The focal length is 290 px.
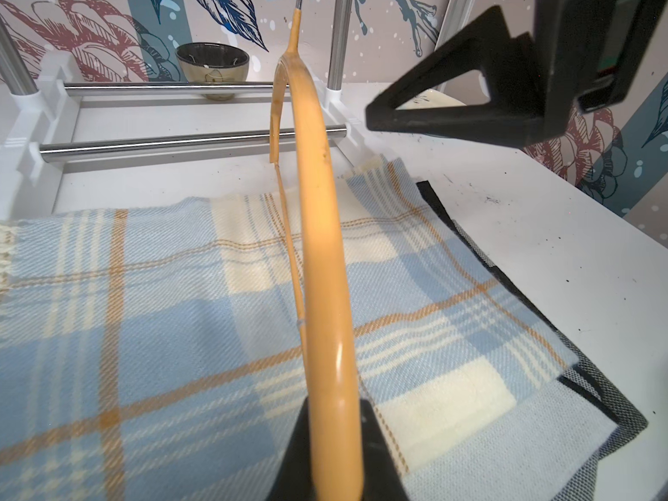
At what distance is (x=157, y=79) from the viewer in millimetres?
542

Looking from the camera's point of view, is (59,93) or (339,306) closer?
(339,306)

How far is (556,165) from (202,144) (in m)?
0.63

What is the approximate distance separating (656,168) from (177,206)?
663 millimetres

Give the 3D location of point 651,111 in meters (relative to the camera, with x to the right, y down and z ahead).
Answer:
(0.478, -0.196, 0.420)

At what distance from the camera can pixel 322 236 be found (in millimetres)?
68

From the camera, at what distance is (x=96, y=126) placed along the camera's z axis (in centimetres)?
39.2

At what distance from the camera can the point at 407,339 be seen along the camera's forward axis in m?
0.21

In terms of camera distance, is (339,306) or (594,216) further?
(594,216)

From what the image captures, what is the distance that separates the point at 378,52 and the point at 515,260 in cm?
60.0

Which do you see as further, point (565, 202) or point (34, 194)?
point (565, 202)

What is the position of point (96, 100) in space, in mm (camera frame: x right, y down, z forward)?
(-339, -201, 417)

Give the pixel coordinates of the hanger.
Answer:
[320,218]

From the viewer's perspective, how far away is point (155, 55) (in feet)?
1.71

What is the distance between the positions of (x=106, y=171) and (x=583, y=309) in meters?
0.54

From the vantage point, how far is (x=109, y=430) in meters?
0.15

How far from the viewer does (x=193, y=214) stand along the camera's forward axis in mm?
258

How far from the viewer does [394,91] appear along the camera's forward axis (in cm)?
14.9
